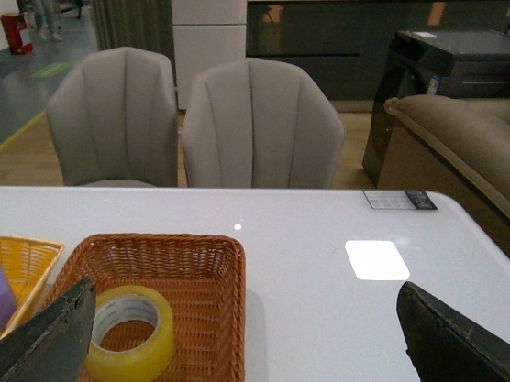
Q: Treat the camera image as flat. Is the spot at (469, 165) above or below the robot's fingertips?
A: above
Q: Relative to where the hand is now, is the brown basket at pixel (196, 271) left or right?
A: left
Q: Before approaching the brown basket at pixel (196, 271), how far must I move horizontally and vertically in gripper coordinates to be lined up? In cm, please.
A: left: 3.9 centimetres, down: 28.1 centimetres
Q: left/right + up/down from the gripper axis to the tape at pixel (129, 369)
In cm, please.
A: left: 10.1 centimetres, down: 27.1 centimetres
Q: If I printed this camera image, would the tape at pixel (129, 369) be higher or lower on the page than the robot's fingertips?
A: lower
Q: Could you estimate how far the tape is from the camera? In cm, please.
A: 38.6 centimetres
